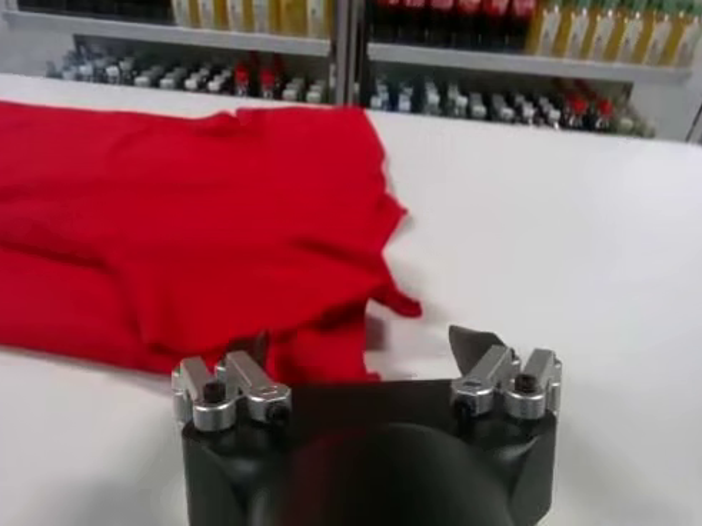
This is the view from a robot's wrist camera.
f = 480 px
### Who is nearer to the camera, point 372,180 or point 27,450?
point 27,450

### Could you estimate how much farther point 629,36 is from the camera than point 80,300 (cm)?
94.8

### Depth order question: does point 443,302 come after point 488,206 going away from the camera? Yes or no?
No.

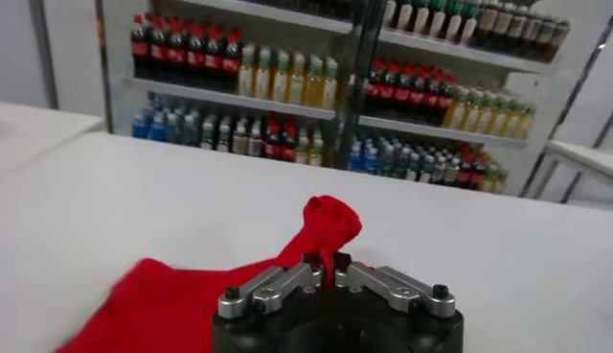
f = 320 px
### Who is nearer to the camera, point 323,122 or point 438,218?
point 438,218

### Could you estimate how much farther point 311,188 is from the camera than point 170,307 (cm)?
27.2

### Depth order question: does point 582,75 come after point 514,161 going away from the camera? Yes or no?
No.

